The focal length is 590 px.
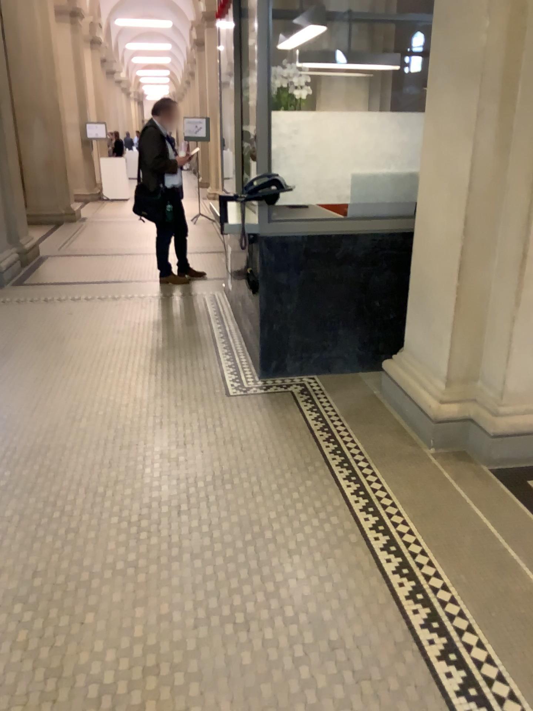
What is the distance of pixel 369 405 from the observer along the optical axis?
341cm

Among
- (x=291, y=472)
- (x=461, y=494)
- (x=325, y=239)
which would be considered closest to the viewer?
(x=461, y=494)

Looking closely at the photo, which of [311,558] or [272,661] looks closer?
[272,661]

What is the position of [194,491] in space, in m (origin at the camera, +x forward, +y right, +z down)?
(2.57, -0.32, 0.60)

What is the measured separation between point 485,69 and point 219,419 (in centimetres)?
211

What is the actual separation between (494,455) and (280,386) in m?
1.38

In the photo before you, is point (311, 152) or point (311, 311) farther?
point (311, 311)

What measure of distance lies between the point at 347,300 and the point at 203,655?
7.91ft

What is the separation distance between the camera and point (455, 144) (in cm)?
267

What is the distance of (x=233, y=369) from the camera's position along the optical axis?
153 inches

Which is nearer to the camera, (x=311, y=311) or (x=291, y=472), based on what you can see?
(x=291, y=472)

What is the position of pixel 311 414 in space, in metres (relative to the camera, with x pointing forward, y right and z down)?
(3.31, 0.24, 0.34)

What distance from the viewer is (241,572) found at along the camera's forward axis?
2.09m

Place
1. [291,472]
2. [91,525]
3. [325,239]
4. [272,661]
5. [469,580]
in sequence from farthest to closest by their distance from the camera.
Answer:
[325,239], [291,472], [91,525], [469,580], [272,661]

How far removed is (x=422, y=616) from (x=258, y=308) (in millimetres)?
2149

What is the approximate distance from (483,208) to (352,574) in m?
1.69

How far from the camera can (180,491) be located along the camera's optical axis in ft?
8.43

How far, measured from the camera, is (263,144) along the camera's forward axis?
3369 millimetres

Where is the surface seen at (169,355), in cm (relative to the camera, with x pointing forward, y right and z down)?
(416, -70, 1)

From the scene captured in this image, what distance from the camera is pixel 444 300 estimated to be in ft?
9.39

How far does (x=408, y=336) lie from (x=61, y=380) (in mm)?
2177

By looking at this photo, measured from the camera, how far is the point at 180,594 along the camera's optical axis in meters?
1.98

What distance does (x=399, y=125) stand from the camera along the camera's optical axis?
3428 millimetres
